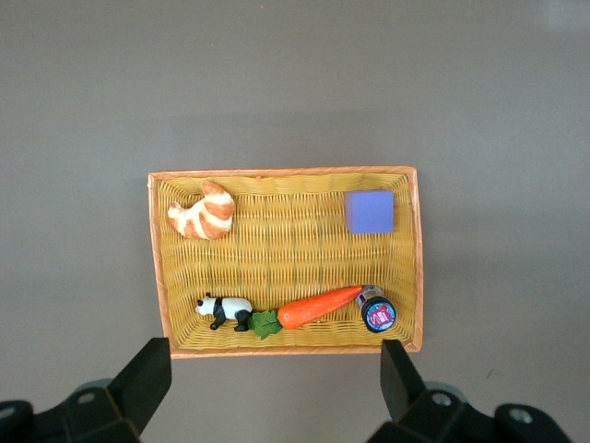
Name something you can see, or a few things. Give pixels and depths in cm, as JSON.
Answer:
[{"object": "croissant", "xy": [203, 210], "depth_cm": 53.7}, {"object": "carrot", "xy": [319, 306], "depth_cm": 57.1}, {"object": "yellow basket", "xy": [285, 254], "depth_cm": 59.2}, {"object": "small jar", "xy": [377, 308], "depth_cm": 51.5}, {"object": "toy panda", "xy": [221, 308], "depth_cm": 56.8}, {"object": "purple cube", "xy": [370, 210], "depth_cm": 52.4}]

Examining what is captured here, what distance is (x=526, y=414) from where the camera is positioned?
0.308 feet

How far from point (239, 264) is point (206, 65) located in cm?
32.3

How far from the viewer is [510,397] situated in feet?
2.054

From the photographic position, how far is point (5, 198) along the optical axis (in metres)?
0.582

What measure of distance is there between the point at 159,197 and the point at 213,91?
0.189 meters

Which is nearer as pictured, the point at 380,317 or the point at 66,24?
the point at 380,317

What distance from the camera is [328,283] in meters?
0.596

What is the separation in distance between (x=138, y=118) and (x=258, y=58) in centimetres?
21.5

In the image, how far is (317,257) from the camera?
1.944 feet

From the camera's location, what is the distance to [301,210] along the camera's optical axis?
0.586 meters

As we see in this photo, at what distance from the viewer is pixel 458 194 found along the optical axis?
591 mm

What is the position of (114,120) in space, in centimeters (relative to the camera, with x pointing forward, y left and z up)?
(57.3, 29.6, 16.9)

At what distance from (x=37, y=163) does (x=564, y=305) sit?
0.918 m

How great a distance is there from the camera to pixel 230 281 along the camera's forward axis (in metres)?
0.595

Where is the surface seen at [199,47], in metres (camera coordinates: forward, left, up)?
(0.563, 0.156, 0.282)

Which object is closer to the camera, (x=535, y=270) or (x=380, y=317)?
(x=380, y=317)

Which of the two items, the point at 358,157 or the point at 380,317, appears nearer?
the point at 380,317
